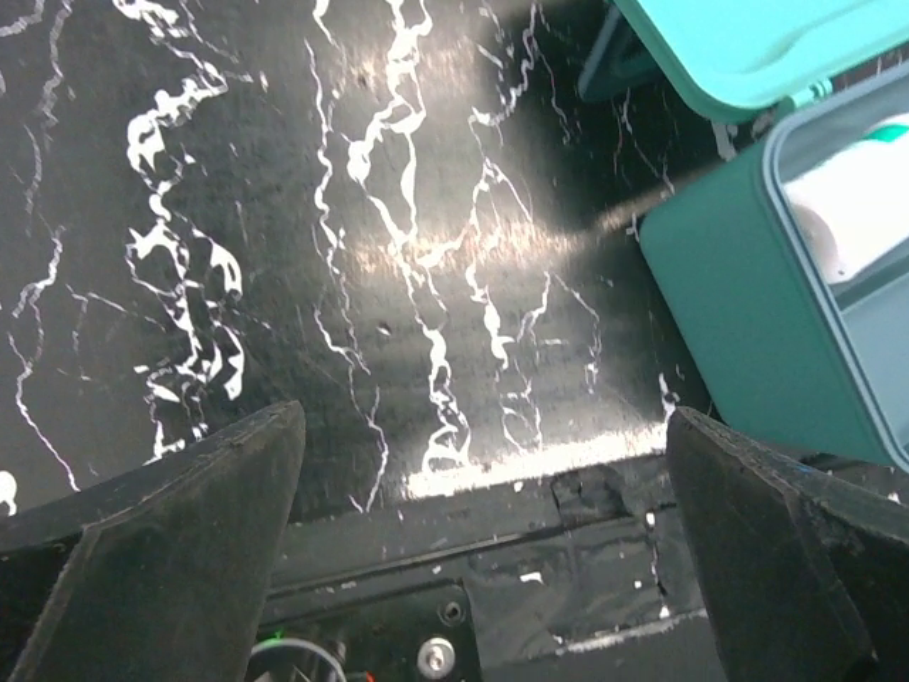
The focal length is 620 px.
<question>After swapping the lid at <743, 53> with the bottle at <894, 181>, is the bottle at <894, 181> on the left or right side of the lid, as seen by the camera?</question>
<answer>Left</answer>
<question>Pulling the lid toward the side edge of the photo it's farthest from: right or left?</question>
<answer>Left</answer>
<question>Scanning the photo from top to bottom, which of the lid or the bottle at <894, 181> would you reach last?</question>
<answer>The bottle</answer>
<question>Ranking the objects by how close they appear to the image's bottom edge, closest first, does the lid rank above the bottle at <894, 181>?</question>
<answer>No</answer>
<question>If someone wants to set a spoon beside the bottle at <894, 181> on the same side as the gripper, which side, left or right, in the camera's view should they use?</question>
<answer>Left</answer>
